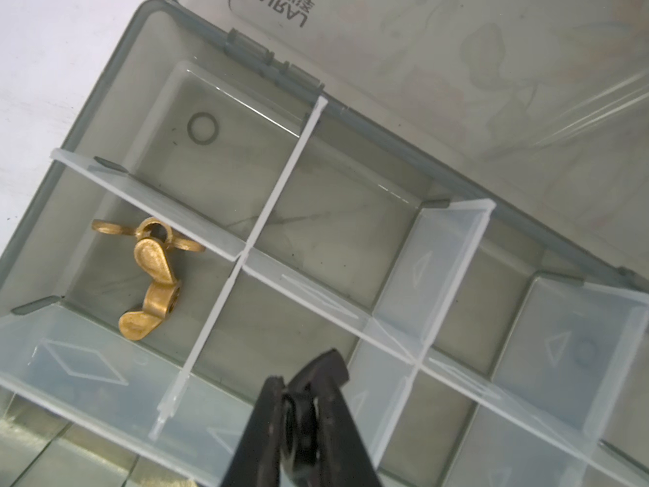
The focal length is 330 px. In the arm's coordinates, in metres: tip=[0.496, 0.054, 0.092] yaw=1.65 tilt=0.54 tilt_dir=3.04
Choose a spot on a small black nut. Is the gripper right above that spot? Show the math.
Small black nut: at (298, 430)
Spot straight below the gripper: (301, 400)
Error right in the picture ≈ -0.002 m
Error up in the picture ≈ 0.001 m
Picture right, in the arm's axes = (cos(yaw), sin(yaw)) = (cos(1.65), sin(1.65)) = (-0.079, 0.997)
Picture up, in the arm's axes = (-sin(yaw), cos(yaw)) = (-0.997, -0.079)
Move = error right × picture right + error up × picture up = -0.002 × (-0.079, 0.997) + 0.001 × (-0.997, -0.079) = (-0.001, -0.002) m
Goal = tip + move = (0.496, 0.054) + (-0.001, -0.002) = (0.495, 0.052) m
Length of the move = √((-0.001)² + (-0.002)²) = 0.002 m
Lined up (within 0.02 m)? 0.002 < 0.02, so yes
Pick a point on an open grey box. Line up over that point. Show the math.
Open grey box: at (83, 131)
Spot straight below the gripper: (301, 400)
Error right in the picture ≈ -0.078 m
Error up in the picture ≈ 0.079 m
Picture right, in the arm's axes = (cos(yaw), sin(yaw)) = (cos(1.65), sin(1.65)) = (-0.079, 0.997)
Picture up, in the arm's axes = (-sin(yaw), cos(yaw)) = (-0.997, -0.079)
Move = error right × picture right + error up × picture up = -0.078 × (-0.079, 0.997) + 0.079 × (-0.997, -0.079) = (-0.073, -0.084) m
Goal = tip + move = (0.496, 0.054) + (-0.073, -0.084) = (0.423, -0.030) m
Length of the move = √((-0.073)² + (-0.084)²) = 0.111 m
Lined up already (within 0.02 m)? 0.111 ≥ 0.02, so no
